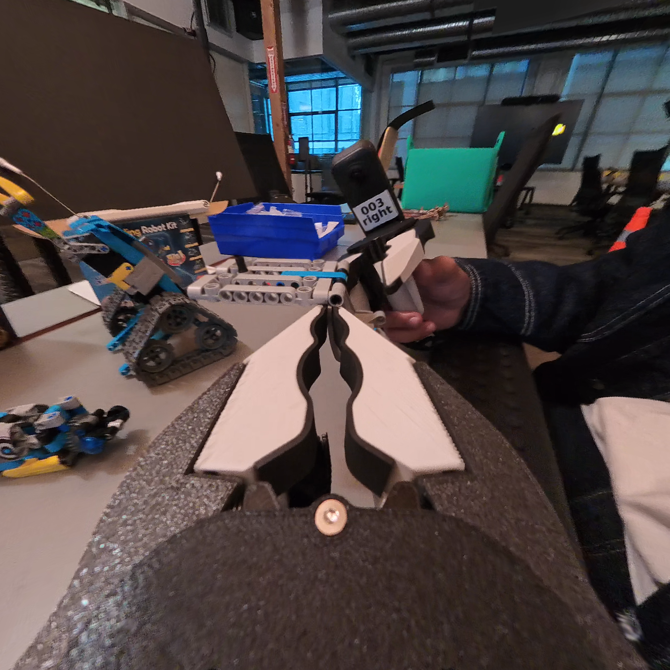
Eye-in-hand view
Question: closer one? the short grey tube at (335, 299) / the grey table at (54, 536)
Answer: short grey tube

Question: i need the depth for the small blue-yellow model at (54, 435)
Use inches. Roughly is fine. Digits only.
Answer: 8

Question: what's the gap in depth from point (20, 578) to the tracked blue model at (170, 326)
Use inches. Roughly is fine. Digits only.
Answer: 6

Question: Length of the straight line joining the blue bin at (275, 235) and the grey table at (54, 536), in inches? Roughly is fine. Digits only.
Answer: 23

